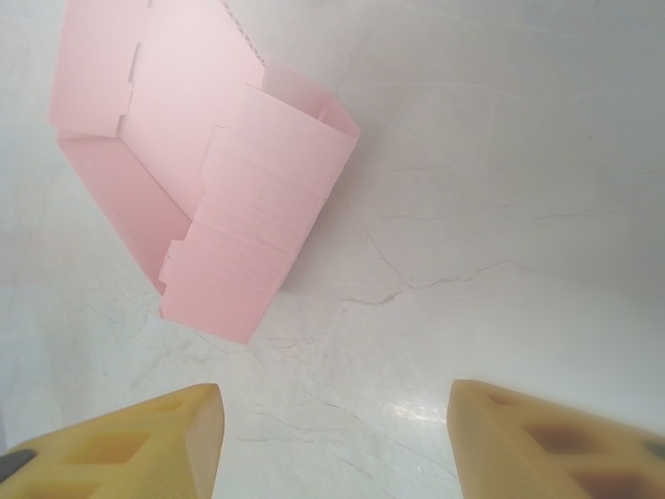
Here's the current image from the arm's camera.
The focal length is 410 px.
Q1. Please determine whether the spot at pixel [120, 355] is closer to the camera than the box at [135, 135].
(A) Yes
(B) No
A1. B

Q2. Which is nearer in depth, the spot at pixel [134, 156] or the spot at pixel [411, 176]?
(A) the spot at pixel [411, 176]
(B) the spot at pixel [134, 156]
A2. A

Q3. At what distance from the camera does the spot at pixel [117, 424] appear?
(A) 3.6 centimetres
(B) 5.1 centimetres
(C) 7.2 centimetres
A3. C

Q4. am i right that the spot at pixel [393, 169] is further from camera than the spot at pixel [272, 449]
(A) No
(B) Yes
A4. A

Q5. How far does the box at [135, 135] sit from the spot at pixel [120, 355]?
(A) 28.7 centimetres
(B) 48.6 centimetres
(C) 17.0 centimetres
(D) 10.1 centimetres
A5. C

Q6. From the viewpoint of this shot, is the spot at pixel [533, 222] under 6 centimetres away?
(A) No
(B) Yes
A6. A

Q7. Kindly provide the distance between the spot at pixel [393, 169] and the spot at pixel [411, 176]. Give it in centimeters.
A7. 0.8 centimetres

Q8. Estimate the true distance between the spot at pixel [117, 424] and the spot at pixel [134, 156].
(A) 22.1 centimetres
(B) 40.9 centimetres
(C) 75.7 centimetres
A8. A

